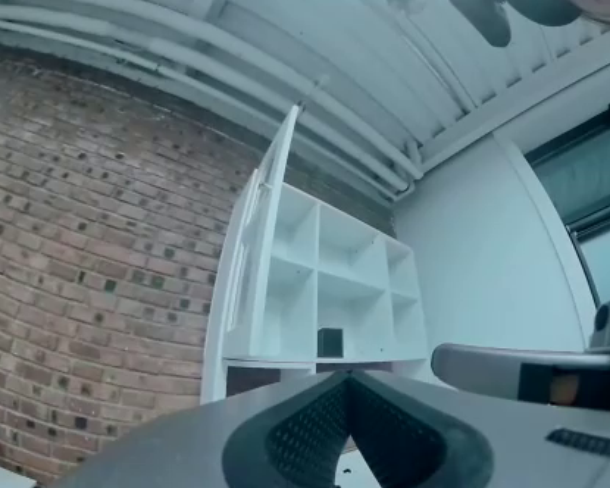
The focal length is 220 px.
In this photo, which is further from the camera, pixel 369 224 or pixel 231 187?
pixel 369 224

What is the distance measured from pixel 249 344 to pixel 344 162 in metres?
1.41

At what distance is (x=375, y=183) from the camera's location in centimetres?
159.0

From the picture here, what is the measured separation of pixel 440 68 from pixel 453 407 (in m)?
1.79

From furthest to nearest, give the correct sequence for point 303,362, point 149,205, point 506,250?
point 506,250, point 149,205, point 303,362

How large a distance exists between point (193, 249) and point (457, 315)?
1.44 m

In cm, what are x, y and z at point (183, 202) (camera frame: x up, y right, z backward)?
(18.5, -53.1, -93.2)

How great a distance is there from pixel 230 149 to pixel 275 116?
13.12 inches

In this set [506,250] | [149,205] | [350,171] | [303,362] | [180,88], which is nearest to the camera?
[303,362]

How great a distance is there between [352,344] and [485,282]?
86.3 cm

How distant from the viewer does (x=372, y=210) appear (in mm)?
1725

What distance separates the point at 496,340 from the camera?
2.790 ft

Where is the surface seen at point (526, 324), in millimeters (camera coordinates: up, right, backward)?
(-393, 1104, -737)

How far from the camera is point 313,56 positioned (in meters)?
1.21

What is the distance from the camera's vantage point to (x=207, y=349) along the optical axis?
644 millimetres

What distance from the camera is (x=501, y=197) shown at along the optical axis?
1.05 meters

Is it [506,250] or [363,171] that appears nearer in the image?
[506,250]

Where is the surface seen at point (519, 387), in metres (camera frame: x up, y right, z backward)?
(-0.066, 0.096, -0.060)

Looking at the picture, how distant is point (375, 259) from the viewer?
3.521 ft

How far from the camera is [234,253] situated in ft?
2.10

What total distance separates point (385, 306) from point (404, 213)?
1118mm

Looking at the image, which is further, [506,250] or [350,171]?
[350,171]

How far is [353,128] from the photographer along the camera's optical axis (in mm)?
1227
